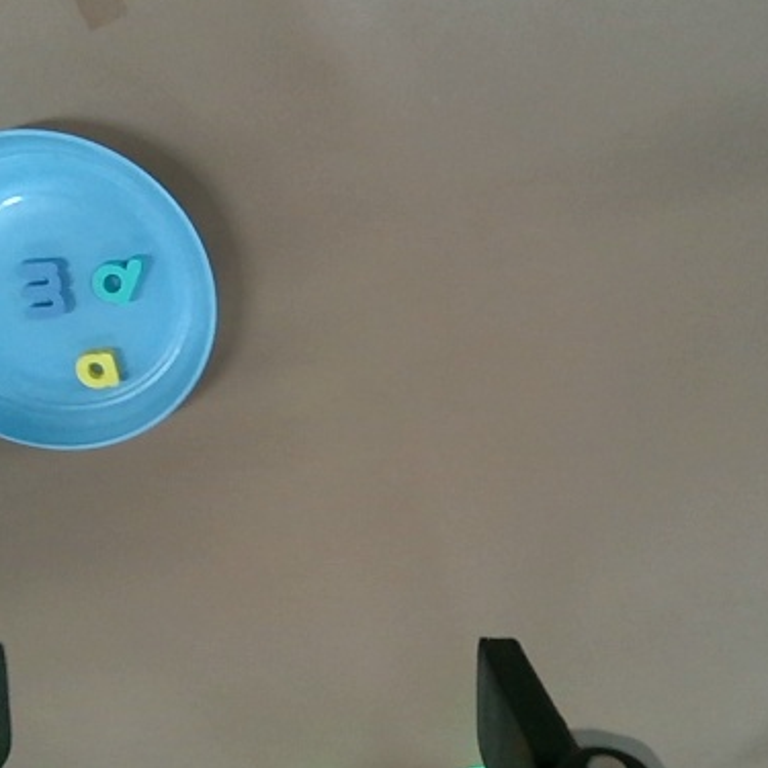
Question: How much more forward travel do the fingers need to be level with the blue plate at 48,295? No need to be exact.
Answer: 32 cm ahead.

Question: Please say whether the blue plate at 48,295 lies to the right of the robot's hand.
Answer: no

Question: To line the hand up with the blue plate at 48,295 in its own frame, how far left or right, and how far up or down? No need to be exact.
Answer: Shift 14 cm left and 7 cm up.

